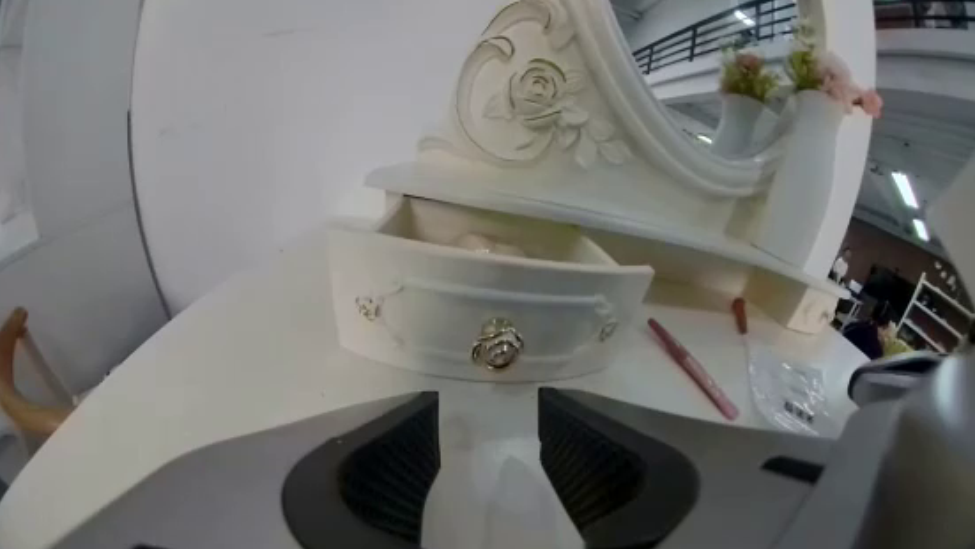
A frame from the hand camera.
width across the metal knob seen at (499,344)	0.9 inches
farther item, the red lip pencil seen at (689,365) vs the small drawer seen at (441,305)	the red lip pencil
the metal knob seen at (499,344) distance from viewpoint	5.0 inches
